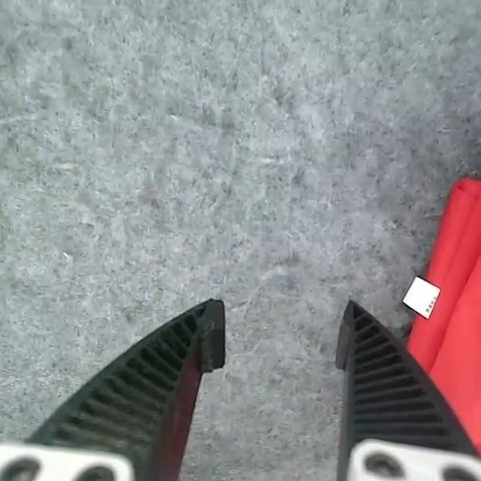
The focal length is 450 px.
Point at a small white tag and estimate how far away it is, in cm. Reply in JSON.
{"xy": [421, 298], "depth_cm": 21.4}
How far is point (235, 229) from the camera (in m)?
0.222
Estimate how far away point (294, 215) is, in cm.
22.1
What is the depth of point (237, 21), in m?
0.192
